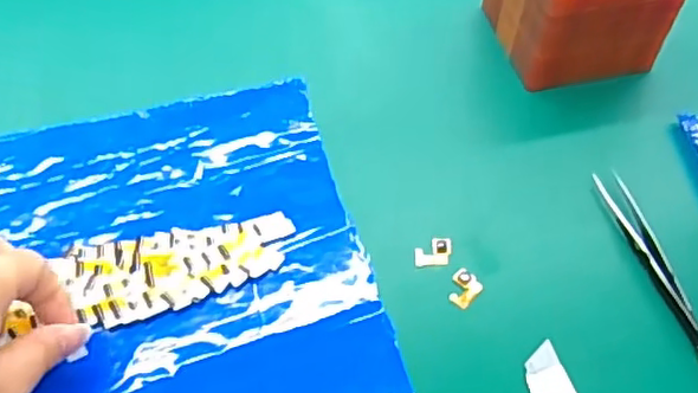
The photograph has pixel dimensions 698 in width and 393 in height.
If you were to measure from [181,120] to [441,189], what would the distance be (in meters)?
0.151

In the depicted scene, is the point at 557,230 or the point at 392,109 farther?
the point at 392,109

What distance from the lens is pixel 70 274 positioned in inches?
13.96

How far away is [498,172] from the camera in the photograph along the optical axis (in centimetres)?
39.1

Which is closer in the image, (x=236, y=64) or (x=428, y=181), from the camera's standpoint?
(x=428, y=181)

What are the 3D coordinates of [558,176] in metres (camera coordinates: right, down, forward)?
(0.117, -0.011, 0.389)

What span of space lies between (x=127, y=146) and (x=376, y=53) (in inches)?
6.05

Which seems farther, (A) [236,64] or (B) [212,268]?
(A) [236,64]

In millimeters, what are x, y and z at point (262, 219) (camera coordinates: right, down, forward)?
(-43, 12, 369)

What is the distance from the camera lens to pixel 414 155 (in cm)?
39.6

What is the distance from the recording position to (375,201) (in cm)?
37.8

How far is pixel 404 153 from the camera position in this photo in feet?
1.303

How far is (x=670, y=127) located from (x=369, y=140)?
0.180m

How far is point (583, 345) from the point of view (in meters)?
0.323

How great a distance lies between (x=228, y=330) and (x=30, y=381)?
85 mm

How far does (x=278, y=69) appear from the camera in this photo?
1.422 feet

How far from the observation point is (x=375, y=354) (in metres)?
0.331

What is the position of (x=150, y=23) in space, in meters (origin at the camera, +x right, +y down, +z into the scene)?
(-0.119, -0.106, 0.457)

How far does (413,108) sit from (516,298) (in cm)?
13.5

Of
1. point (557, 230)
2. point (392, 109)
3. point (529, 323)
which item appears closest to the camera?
point (529, 323)

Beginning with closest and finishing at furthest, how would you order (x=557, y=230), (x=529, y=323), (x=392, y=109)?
(x=529, y=323)
(x=557, y=230)
(x=392, y=109)

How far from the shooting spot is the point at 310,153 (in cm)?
39.9

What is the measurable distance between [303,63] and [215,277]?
15.0 cm
